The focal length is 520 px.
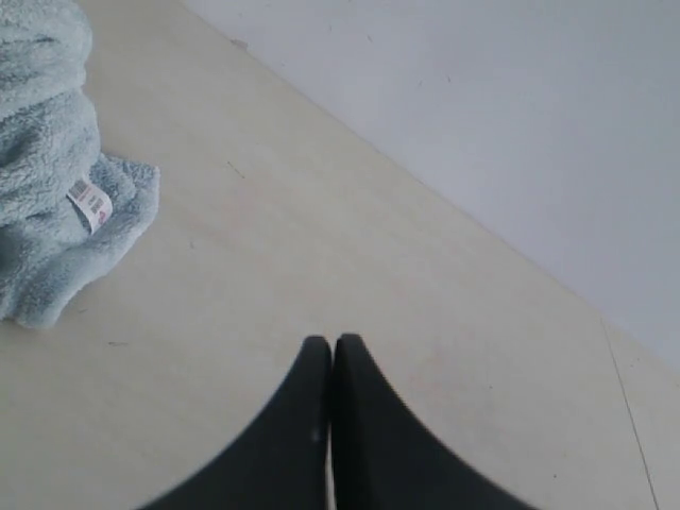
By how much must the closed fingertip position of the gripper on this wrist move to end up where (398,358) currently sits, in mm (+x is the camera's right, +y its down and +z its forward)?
(46, 61, 268)

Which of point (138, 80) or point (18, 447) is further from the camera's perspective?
point (138, 80)

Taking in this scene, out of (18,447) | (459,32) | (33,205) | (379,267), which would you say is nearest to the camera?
(18,447)

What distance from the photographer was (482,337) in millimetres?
474

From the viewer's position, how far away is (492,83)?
58.2 cm

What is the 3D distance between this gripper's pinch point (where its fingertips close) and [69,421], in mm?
176

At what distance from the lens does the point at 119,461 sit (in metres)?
0.238

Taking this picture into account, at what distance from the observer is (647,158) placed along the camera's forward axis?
577 mm

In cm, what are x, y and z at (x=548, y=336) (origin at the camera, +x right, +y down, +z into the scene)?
(22.0, 10.7, 54.9)

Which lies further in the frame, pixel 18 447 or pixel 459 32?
pixel 459 32

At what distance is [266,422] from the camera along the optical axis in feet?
0.261

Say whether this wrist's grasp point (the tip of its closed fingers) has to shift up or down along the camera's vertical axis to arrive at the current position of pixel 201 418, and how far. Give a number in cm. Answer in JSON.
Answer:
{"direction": "down", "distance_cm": 6.4}

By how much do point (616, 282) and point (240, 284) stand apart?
1.701 feet

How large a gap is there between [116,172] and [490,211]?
0.455 metres

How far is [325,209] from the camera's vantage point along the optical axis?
18.95 inches

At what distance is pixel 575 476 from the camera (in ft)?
1.334

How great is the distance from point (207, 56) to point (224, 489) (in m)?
0.572

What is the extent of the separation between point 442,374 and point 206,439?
201mm

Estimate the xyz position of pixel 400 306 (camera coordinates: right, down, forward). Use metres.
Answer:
(0.052, 0.061, 0.437)

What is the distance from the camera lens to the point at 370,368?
0.100 meters

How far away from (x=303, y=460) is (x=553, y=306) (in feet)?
1.962

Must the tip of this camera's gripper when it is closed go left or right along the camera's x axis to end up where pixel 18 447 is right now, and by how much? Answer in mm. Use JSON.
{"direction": "left", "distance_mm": 133}

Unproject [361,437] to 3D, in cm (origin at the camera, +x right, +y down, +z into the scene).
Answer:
(0.3, 3.0, 7.6)

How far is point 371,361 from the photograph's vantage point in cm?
10.0

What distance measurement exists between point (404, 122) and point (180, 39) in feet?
0.880

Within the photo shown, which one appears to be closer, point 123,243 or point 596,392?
point 123,243

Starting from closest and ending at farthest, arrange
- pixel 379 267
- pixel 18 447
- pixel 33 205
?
pixel 18 447 < pixel 33 205 < pixel 379 267
